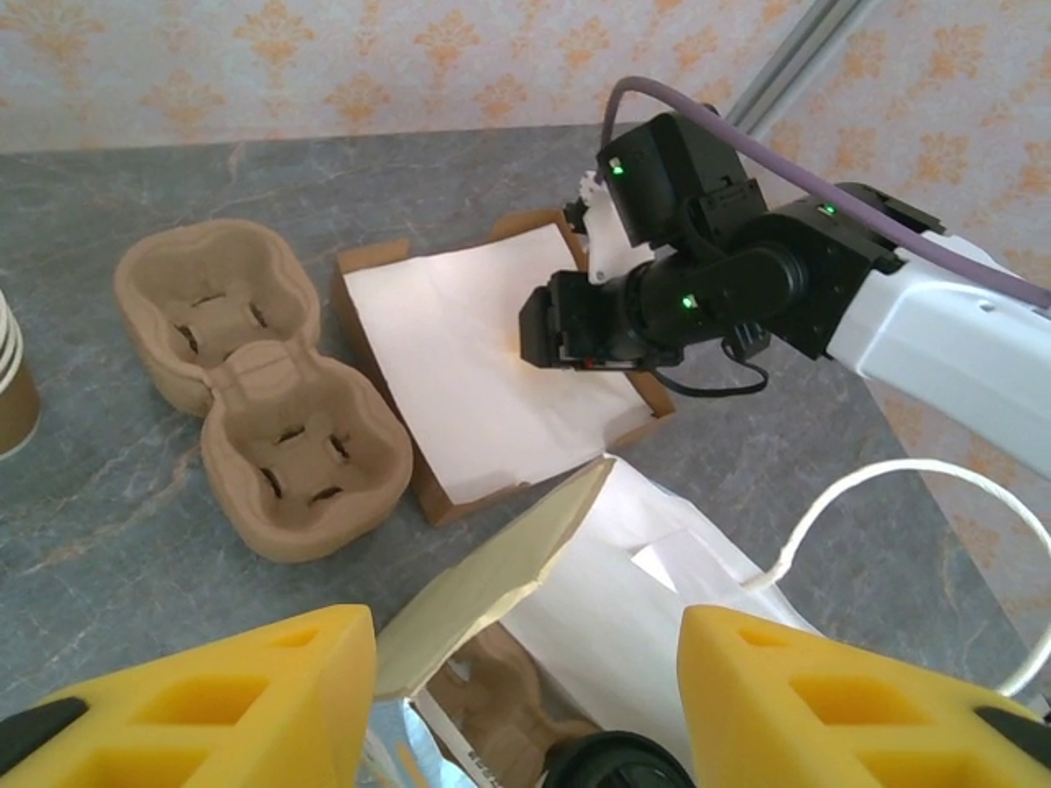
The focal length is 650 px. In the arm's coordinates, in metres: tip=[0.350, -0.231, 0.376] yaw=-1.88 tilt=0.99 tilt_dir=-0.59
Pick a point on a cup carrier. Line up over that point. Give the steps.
Cup carrier: at (263, 386)
Where the gripper would land: (391, 680)
Error right in the image ≈ -0.055 m
Error up in the image ≈ 0.167 m
Image right, in the arm's axes = (cos(yaw), sin(yaw)) = (cos(-1.88), sin(-1.88)) = (-0.304, -0.953)
Image up, in the arm's axes = (-sin(yaw), cos(yaw)) = (0.953, -0.304)
Move = error right · image right + error up · image up = -0.055 · (-0.304, -0.953) + 0.167 · (0.953, -0.304) = (0.176, 0.002) m
Goal = tip + move = (0.350, -0.231) + (0.176, 0.002) = (0.526, -0.229) m
Distance to move = √(0.176² + 0.002²) = 0.176 m
Lined up before the move (within 0.02 m)? 0.176 ≥ 0.02, so no
